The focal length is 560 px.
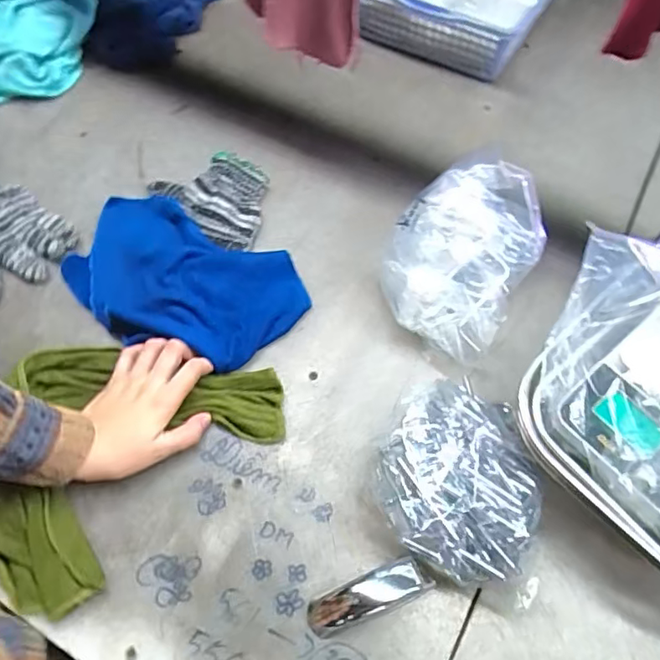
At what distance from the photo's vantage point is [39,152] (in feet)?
2.467

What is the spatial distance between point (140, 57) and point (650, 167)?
2.446 ft

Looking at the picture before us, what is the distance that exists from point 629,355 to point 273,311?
0.350 m

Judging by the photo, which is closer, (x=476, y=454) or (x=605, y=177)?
(x=476, y=454)

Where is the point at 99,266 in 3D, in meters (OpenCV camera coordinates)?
(-0.261, -0.072, 0.636)

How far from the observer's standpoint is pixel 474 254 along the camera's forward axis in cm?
56.8

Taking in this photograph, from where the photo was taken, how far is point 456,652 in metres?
0.468

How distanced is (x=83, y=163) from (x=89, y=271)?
0.189 m

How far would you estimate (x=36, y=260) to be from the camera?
2.076ft

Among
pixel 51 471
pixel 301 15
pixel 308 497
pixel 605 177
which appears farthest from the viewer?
pixel 605 177

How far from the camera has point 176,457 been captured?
0.532 metres

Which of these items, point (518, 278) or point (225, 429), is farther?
point (518, 278)

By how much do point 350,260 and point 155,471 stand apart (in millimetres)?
312

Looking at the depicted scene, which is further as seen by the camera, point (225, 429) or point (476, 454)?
point (225, 429)

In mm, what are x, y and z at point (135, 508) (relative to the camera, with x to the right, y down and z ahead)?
(-177, 163, 512)

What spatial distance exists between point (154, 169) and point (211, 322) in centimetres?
26.8

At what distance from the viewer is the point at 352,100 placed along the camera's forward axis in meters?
0.762

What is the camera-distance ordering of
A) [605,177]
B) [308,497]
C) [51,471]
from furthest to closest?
[605,177], [308,497], [51,471]

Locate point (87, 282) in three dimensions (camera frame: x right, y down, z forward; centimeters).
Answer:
(-27.5, -5.4, 63.8)

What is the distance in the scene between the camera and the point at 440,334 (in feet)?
1.916

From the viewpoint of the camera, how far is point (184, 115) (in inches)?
30.56

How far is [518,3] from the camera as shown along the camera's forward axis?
0.766 meters

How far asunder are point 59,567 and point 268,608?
0.177m
